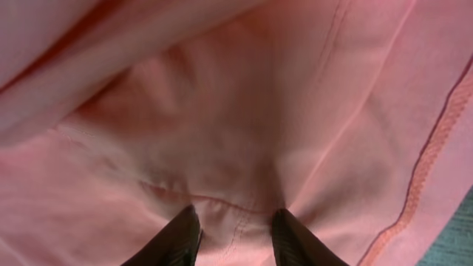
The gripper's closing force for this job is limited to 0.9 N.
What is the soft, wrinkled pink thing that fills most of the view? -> A piece of cloth
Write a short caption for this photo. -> Two dark gripper tips reach toward rumpled pink fabric with a stitched edge.
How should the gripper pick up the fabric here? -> Pinch a raised fold gently and lift slowly so it doesn't slip or snag.
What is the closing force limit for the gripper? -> The closing force limit is 0.9 N.
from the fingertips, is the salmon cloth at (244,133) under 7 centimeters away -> Yes
